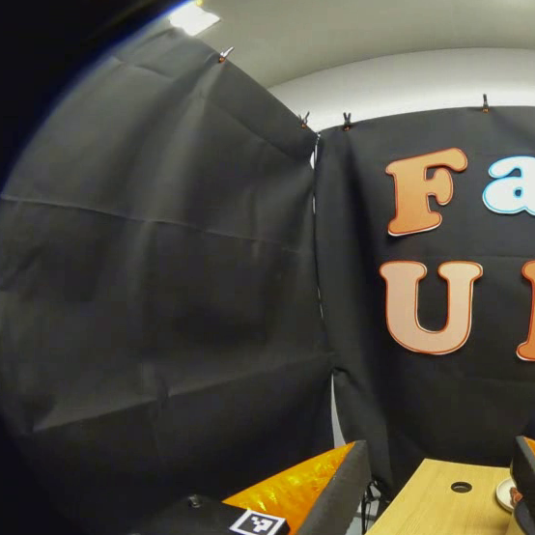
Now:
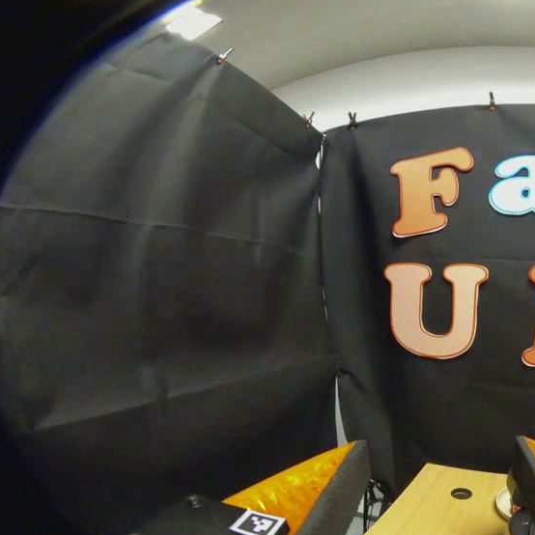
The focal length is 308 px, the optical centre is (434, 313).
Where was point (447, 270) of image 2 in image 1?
[442, 268]
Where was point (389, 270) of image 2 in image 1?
[384, 268]
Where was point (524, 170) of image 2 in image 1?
[517, 170]
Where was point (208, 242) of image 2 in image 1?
[207, 240]
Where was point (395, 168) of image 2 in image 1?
[390, 168]
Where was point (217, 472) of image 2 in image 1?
[217, 472]
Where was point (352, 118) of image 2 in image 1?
[347, 118]
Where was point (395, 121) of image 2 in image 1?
[390, 121]
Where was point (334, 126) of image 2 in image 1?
[329, 126]
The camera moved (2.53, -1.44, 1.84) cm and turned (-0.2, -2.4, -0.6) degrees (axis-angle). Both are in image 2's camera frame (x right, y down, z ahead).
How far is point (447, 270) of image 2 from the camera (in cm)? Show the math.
Same point in image 1: (442, 268)
Lens distortion: too large to triangulate
Depth by eye ~ 91.0 cm
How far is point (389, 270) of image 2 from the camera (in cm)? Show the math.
Same point in image 1: (384, 268)
Lens distortion: too large to triangulate
Depth by eye ~ 99.4 cm
